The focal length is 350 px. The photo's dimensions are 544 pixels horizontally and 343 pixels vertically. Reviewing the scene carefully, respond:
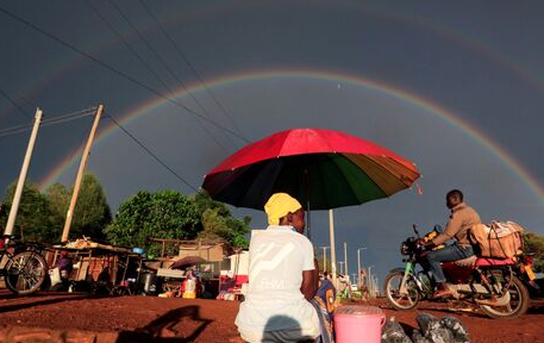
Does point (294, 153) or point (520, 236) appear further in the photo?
point (520, 236)

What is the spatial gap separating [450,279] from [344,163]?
3.54 m

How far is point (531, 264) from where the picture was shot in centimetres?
599

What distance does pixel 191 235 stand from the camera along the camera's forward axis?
4189cm

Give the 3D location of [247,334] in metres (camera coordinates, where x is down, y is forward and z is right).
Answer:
(1.27, 2.69, -0.19)

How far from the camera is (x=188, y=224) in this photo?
4137 centimetres

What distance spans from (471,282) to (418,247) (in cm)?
114

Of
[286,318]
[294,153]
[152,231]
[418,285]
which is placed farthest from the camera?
[152,231]

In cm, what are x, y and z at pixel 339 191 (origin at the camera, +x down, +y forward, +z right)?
(35, 609, 121)

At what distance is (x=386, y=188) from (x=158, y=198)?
3809 cm

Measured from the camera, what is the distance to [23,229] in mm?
37576

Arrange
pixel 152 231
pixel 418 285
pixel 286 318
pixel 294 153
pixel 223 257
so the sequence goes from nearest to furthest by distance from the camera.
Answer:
pixel 286 318 → pixel 294 153 → pixel 418 285 → pixel 223 257 → pixel 152 231

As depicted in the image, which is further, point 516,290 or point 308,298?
point 516,290

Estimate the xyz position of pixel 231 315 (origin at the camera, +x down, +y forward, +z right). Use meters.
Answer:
(3.06, 7.36, -0.85)

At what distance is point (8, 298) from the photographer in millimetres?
6890

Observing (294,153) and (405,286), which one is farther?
(405,286)

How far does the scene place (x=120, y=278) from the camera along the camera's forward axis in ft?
45.4

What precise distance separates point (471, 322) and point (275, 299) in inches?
212

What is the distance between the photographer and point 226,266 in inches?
1186

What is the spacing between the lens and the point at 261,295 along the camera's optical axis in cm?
271

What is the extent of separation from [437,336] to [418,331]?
0.28 m

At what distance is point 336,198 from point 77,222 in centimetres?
4428

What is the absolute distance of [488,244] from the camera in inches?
237
